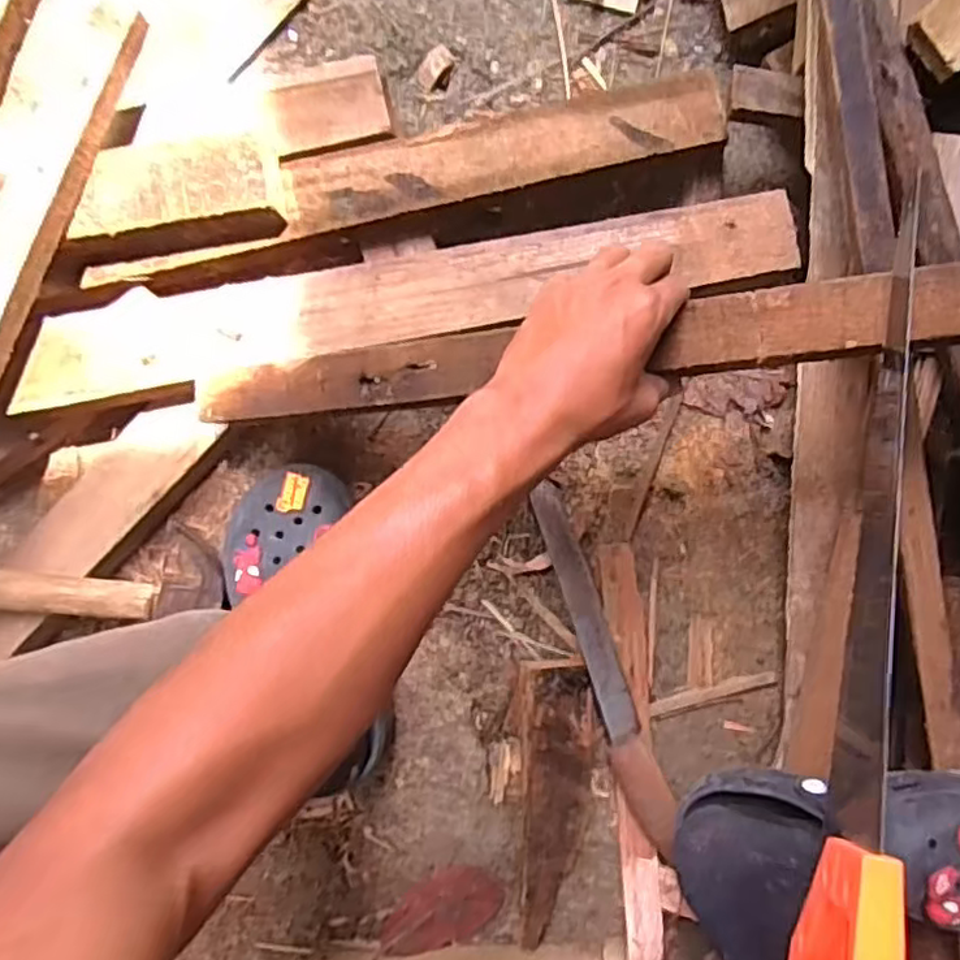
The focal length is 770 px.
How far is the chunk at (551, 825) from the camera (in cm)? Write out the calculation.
Opposite edges: (544, 665), (544, 941)
Real span ≈ 23.0 cm
Span in pixels = 941 - 665 = 276 px
Depth = focal length * real span / span in pixels = 770 * 23.0 / 276 = 64.2 cm
